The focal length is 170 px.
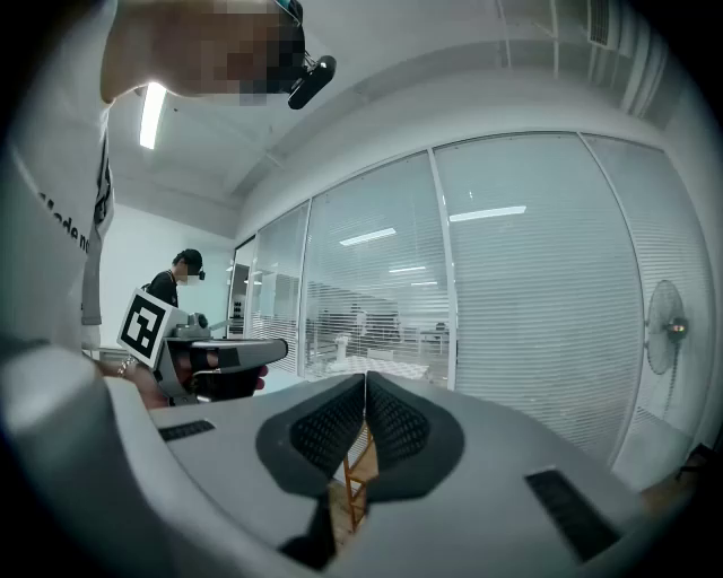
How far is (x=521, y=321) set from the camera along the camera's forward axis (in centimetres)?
59.2

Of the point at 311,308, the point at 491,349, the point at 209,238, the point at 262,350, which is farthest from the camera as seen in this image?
the point at 209,238

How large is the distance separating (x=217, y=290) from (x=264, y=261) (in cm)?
134.2

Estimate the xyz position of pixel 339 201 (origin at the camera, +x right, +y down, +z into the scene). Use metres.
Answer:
(-0.203, -0.684, 1.248)

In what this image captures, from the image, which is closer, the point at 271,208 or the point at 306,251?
the point at 306,251

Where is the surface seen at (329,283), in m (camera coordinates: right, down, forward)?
(-0.251, -0.029, 1.171)

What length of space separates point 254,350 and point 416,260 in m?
0.86

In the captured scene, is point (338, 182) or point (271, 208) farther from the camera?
point (271, 208)

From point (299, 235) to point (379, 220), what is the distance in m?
0.77

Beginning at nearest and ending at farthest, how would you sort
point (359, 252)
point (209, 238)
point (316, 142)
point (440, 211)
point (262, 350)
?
1. point (262, 350)
2. point (440, 211)
3. point (359, 252)
4. point (316, 142)
5. point (209, 238)

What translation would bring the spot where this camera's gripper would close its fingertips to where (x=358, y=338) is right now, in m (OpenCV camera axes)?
(-0.032, 0.249, 0.894)

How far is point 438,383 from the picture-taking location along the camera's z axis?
0.74 meters

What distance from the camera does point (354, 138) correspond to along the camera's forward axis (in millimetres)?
1286

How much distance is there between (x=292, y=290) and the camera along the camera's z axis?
136.7cm

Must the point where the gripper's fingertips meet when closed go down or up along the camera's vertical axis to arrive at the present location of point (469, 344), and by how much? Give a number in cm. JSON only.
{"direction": "down", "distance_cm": 21.2}

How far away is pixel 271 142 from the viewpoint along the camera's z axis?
1.61 metres

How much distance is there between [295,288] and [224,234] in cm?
229.9

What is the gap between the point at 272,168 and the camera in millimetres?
2143

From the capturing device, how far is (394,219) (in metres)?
0.99

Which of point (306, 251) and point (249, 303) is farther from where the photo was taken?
point (249, 303)

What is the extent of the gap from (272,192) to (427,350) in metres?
2.48

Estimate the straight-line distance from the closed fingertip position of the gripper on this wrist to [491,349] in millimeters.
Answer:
823

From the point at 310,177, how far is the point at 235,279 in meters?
1.99

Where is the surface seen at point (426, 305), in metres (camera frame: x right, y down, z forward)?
(0.311, 0.088, 0.832)

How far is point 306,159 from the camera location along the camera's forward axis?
1.64 meters

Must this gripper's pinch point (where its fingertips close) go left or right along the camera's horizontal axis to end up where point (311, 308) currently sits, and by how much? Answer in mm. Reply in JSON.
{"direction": "left", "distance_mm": 395}

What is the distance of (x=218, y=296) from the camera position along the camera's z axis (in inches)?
86.14
